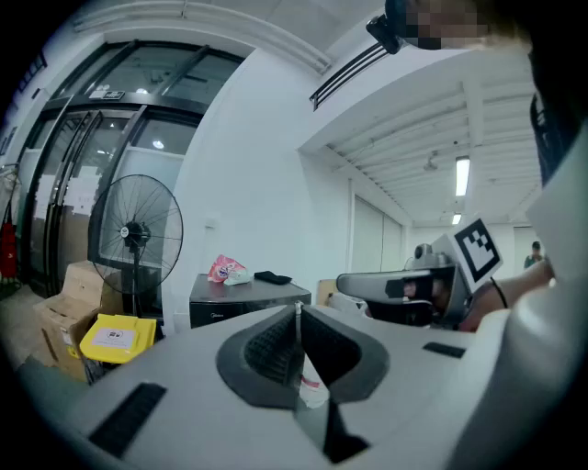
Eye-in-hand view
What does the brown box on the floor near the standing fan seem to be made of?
It seems to be made of cardboard.

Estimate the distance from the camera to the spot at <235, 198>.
around 1.31 metres

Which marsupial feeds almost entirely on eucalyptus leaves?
The koala

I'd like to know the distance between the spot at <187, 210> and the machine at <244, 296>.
around 1.00 metres

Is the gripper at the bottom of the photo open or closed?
The gripper looks closed, or very nearly so, with its fingertips meeting.

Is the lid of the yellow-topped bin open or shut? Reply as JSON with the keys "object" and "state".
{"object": "yellow-topped bin", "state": "shut"}

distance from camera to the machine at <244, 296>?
around 0.59 metres

